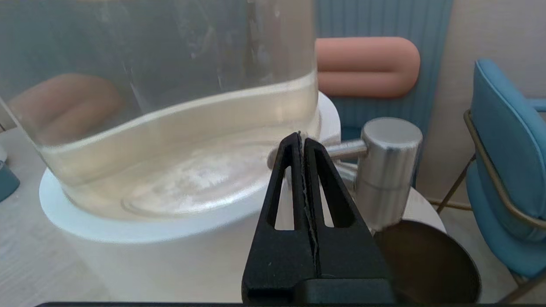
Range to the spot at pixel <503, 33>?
That's 86.0 cm.
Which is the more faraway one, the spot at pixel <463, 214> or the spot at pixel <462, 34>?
The spot at pixel <463, 214>.
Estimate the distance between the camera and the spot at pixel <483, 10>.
Roughly 84.3 cm.
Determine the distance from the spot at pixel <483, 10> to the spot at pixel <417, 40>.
They're about 18.4 cm apart.
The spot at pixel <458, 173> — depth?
I'd estimate 116.9 cm.
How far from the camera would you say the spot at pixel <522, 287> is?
Maybe 68.4 cm.
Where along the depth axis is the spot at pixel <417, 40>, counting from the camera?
93.5 cm from the camera.
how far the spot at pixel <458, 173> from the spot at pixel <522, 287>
Approximately 56.6 cm.
